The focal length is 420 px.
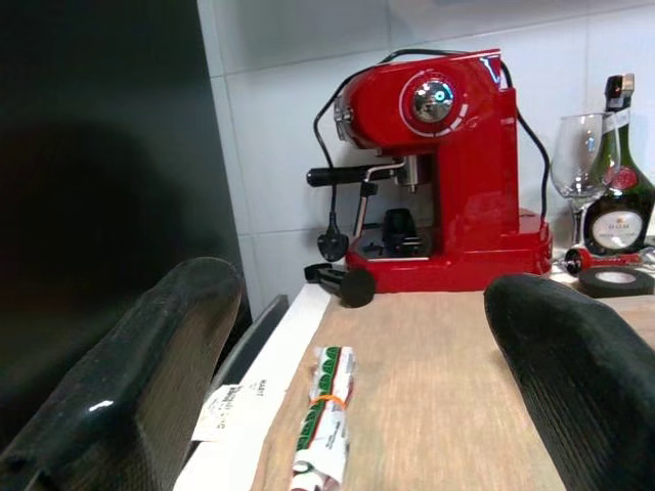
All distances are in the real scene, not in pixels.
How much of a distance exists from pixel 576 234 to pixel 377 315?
1.043 feet

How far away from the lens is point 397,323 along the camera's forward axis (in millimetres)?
452

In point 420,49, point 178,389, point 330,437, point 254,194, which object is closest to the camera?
point 178,389

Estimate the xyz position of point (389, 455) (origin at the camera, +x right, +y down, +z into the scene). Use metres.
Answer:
(0.040, 0.137, 0.267)

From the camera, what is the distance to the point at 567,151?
53.4 cm

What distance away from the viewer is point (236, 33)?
0.692 metres

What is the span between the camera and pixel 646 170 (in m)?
0.628

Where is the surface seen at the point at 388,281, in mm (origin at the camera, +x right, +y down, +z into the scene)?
(79, 47, 538)

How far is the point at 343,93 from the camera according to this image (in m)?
0.534

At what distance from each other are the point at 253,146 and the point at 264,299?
29.3 centimetres

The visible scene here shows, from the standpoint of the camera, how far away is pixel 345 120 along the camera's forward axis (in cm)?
52.2

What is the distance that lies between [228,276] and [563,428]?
72 millimetres

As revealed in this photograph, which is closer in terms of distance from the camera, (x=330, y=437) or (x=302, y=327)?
(x=330, y=437)

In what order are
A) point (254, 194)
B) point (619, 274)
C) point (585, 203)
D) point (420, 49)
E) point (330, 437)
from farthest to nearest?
point (254, 194), point (420, 49), point (585, 203), point (619, 274), point (330, 437)

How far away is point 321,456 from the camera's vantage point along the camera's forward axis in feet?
0.771

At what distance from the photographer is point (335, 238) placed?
60.6 cm

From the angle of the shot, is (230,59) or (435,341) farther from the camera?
(230,59)

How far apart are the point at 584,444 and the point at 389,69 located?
1.578 feet

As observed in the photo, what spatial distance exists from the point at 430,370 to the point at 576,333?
30.3 cm

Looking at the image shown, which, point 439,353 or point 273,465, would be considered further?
point 439,353

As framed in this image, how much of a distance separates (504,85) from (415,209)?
23.7 cm

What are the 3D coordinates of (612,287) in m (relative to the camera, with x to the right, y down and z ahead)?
(0.311, 0.046, 0.445)

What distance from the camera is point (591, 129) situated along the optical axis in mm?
517
